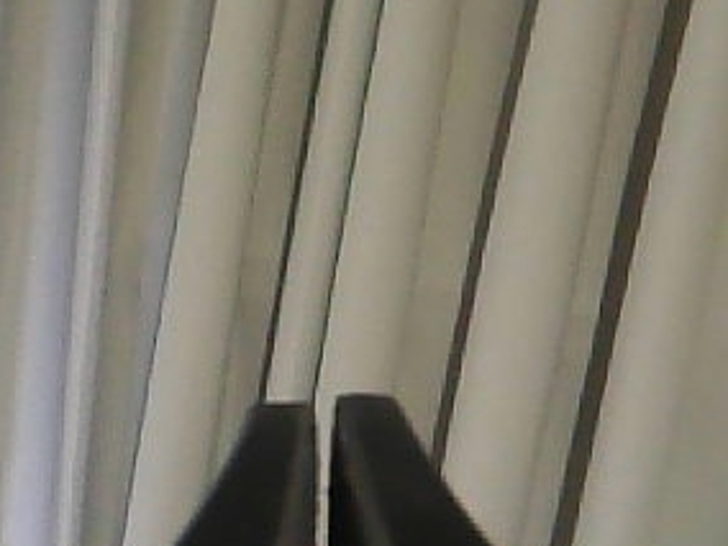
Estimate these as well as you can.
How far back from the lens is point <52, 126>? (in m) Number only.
0.964

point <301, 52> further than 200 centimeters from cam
no

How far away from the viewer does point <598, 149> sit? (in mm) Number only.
954

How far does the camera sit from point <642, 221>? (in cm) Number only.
95.8

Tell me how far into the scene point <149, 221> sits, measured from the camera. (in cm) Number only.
100.3

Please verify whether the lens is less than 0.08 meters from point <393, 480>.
no

